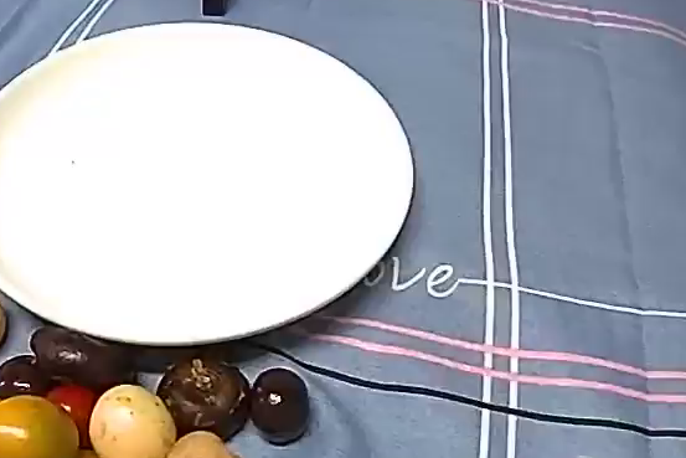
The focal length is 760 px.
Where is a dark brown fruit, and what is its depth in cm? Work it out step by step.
Location: (201, 392)
Opposite edges: (156, 389), (247, 403)
Apparent size = sqrt((247 - 156)^2 + (403 - 389)^2) = 92 px
Actual size: about 4.2 cm
Depth = focal length * actual size / apparent size = 760 * 4.2 / 92 = 34.7 cm
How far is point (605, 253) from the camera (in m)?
0.395
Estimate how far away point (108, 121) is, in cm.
48.2
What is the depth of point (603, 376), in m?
0.347
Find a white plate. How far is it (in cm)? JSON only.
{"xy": [166, 185], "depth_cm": 44.6}
